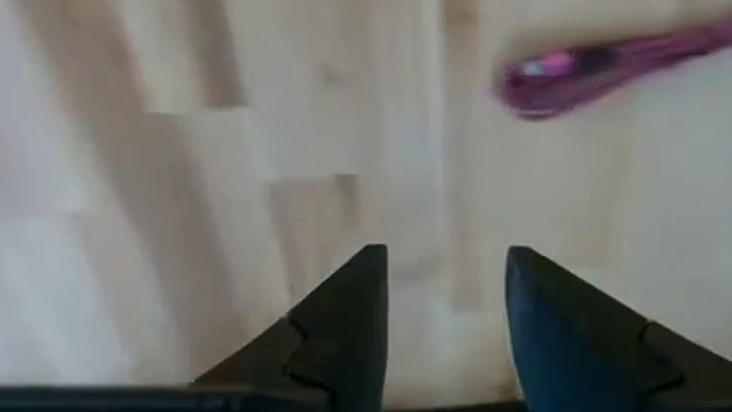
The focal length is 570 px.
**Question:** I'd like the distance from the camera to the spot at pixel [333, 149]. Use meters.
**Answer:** About 0.268 m.

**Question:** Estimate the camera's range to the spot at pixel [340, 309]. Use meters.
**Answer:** The depth is 0.079 m.

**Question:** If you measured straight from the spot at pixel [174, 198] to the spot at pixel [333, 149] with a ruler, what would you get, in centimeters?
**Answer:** I'd say 8.3 cm.

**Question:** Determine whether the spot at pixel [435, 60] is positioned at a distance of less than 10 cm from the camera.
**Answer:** no

